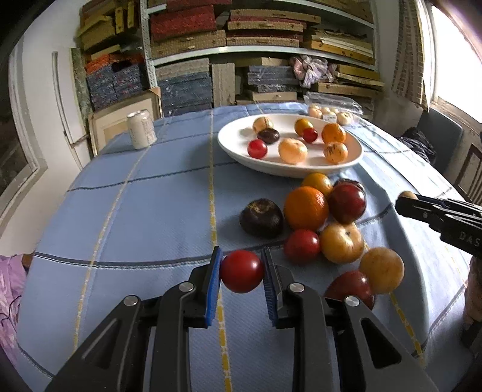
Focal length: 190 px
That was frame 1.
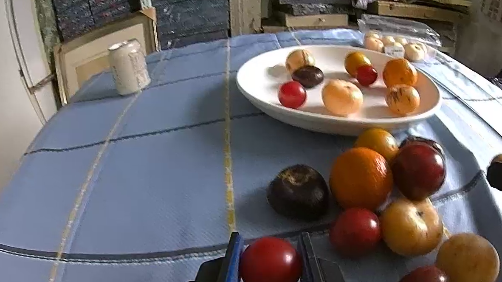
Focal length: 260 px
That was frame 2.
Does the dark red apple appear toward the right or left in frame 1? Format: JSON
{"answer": "right"}
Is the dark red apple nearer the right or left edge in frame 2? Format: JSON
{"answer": "right"}
